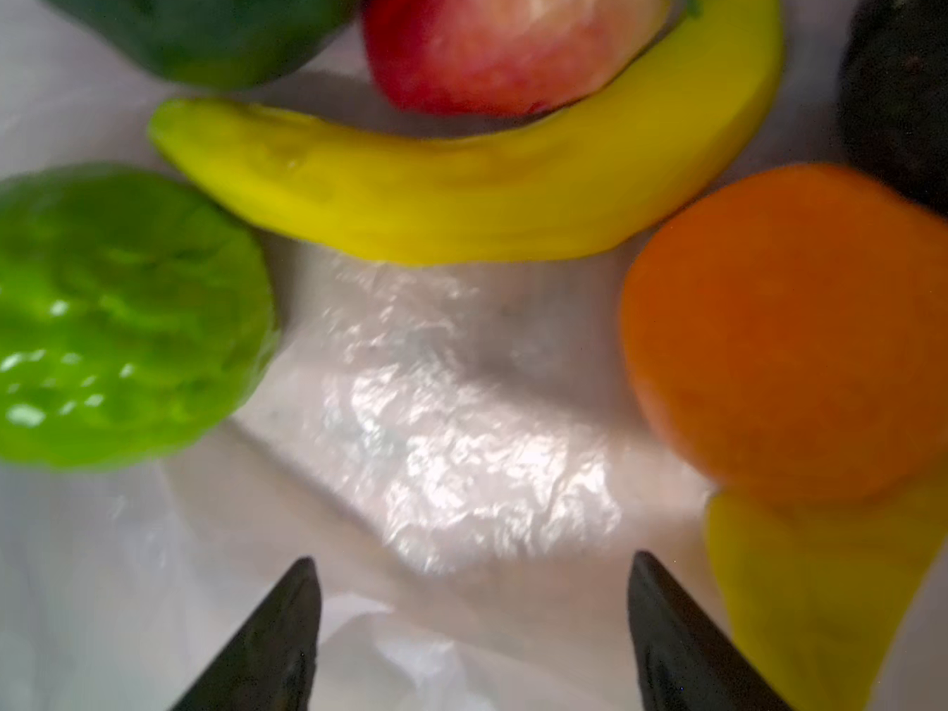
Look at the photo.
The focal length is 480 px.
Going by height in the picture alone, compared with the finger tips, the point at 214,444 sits higher.
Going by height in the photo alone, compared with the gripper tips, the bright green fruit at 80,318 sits higher.
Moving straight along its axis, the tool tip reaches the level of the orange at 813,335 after 0.01 meters.
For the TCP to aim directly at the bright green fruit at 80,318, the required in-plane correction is 0.08 meters to the left and 0.04 meters up.
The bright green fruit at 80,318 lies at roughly 0.09 meters from the camera.
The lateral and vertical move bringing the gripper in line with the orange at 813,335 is 0.06 meters to the right and 0.05 meters up.
